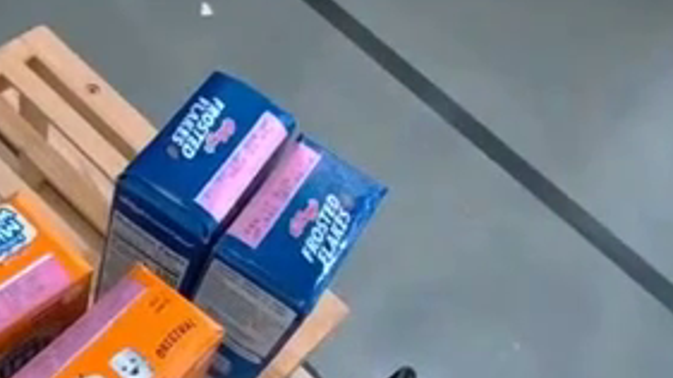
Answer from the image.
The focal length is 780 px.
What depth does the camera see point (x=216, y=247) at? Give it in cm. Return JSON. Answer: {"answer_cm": 28.2}
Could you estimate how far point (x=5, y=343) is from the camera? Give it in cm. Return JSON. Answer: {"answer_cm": 23.9}
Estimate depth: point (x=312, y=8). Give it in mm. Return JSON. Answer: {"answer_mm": 2113}
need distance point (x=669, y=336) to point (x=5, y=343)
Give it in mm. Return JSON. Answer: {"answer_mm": 1883}
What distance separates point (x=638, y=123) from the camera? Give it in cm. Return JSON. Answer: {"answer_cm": 227.8}
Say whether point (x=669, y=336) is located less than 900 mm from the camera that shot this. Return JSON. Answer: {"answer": false}
